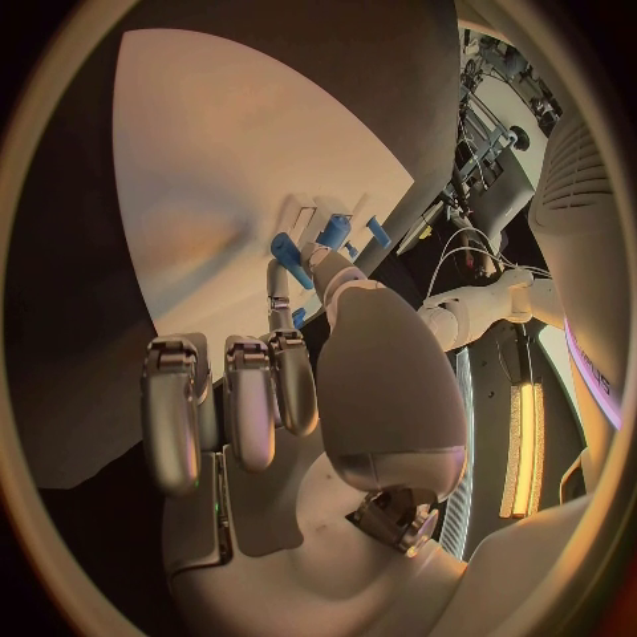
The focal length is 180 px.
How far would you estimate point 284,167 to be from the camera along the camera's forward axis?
0.327ft

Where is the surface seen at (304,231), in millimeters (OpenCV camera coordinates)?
(-8, -60, 147)

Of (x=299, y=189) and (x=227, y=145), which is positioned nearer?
(x=227, y=145)

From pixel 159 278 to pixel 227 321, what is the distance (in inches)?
4.36

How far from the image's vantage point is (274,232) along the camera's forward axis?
0.143 meters

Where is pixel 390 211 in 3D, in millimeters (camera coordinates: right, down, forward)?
(149, -166, 305)

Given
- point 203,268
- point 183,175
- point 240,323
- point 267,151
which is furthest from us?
point 240,323

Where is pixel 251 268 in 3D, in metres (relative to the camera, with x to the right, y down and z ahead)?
(-0.059, -0.037, 0.159)

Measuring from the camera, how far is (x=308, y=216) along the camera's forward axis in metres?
0.135

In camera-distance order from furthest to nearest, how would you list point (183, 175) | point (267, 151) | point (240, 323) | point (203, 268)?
point (240, 323), point (203, 268), point (267, 151), point (183, 175)

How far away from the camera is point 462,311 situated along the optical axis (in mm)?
333

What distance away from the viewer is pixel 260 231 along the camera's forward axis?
131 mm

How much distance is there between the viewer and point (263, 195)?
0.106 meters

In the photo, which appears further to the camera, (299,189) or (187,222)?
(299,189)

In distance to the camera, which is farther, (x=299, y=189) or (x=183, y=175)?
(x=299, y=189)

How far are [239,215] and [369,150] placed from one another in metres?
0.127

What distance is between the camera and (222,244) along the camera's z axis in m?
0.112

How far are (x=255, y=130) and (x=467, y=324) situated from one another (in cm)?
47.8

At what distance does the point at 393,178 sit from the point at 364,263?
0.301 meters

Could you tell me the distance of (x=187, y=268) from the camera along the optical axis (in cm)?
10.2

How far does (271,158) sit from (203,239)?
0.058 metres

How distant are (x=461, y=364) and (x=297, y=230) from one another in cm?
341.9

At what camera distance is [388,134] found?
13.1cm
